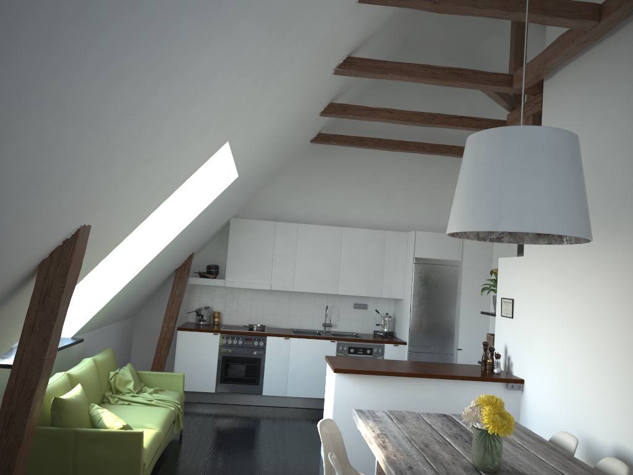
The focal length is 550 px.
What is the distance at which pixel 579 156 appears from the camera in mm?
2620

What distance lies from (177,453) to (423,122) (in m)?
4.28

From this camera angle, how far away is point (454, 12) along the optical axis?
11.9ft

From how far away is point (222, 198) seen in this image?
5565 millimetres

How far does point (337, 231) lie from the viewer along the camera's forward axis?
24.2 feet

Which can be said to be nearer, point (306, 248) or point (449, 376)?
point (449, 376)

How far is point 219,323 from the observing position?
24.6 feet

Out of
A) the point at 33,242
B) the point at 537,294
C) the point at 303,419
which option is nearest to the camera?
the point at 33,242

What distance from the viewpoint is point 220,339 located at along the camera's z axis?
6.86m

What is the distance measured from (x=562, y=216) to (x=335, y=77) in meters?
3.21

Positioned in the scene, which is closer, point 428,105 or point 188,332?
point 188,332

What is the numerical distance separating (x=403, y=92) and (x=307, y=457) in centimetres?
530

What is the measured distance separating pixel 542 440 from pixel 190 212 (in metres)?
3.51

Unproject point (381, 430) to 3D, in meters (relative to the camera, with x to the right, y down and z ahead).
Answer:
(0.39, 1.17, 3.32)

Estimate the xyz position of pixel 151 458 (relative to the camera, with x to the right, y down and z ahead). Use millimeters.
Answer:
(-1134, 1521, 3773)

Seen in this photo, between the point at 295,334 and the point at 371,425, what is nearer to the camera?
the point at 371,425

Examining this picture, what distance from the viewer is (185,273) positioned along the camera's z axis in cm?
700

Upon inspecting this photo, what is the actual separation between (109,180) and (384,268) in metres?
5.18

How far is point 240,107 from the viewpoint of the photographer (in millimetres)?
3426

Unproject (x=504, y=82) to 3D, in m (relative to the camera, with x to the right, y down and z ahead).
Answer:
(1.68, -1.39, 4.92)

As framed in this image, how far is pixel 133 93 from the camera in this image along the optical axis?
2.09 m

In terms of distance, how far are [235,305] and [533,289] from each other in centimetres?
419

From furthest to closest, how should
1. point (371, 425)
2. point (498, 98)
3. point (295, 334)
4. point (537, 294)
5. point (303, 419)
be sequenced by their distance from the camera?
point (295, 334) > point (303, 419) > point (498, 98) > point (537, 294) > point (371, 425)
